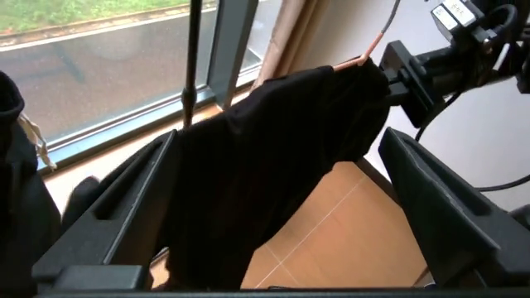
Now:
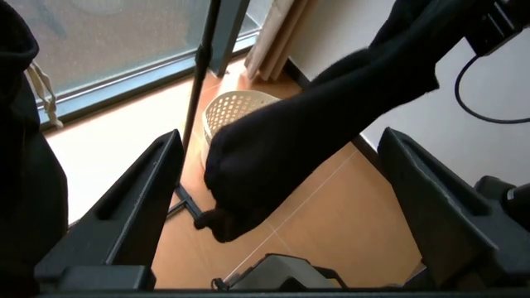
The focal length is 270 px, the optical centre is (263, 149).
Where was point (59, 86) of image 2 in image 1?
[75, 127]
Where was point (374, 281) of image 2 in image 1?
out of view
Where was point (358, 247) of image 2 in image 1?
[370, 278]
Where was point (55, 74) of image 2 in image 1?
[71, 116]
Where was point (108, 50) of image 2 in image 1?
[119, 91]
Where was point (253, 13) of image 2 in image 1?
[256, 48]
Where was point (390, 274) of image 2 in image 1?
out of view
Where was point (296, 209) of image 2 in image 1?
[302, 239]
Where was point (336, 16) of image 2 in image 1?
[334, 47]
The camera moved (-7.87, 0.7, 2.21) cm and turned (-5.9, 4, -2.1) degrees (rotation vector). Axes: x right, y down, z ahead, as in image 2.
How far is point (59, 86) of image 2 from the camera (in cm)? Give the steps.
In image 1: (75, 127)
Lens distortion: small
With the camera's turn undone = (75, 127) rotated by (5.9, -4, 2.1) degrees = (44, 89)
Parallax in x = 44 - 59 = -15 px
Pixels from centre = 44 - 263 = -219 px
Depth = (focal length × move right - pixels from centre × move ahead) / parallax = (270 × (-7.87) - (-219) × 2.21) / (-15) = (-2124.9 - (-483.99)) / (-15) = -1640.91 / (-15) = 109.4 cm
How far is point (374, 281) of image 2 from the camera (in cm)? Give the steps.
In image 1: out of view, so can't triangulate
Depth ≈ 130.0 cm
